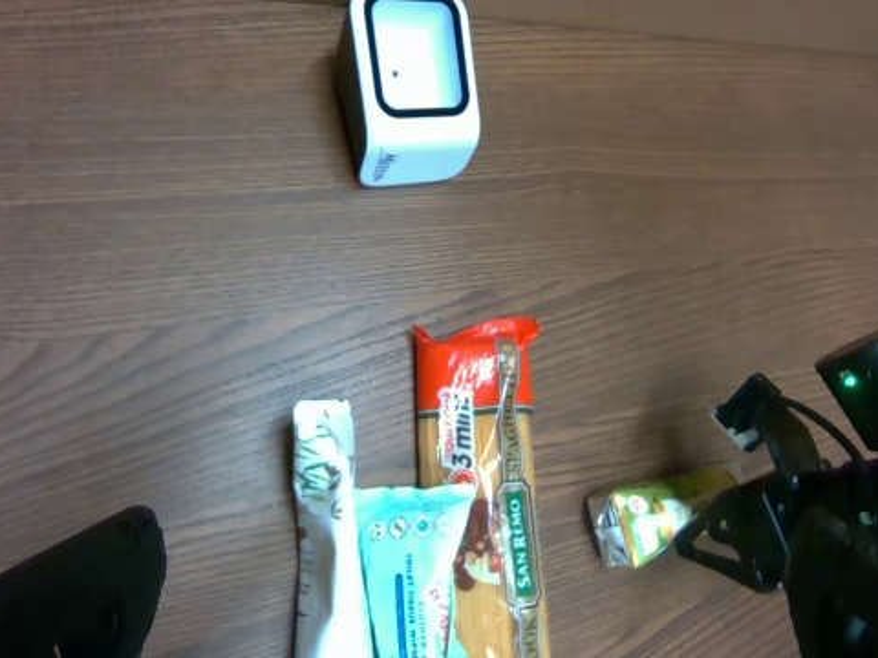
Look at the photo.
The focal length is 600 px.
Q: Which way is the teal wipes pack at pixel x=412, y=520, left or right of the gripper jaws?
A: left
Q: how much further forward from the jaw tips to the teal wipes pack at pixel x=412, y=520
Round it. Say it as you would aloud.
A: twenty-one centimetres
